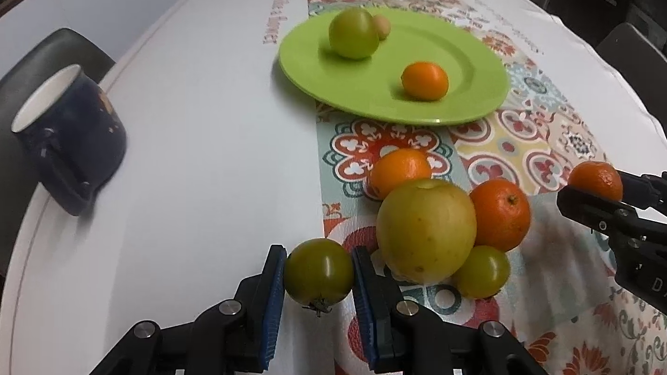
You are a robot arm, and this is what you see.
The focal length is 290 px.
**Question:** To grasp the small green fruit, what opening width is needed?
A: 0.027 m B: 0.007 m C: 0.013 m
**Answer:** A: 0.027 m

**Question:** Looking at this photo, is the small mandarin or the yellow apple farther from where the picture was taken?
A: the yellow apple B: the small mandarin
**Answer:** B: the small mandarin

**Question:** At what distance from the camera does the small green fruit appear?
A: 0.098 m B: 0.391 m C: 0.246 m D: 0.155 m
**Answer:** A: 0.098 m

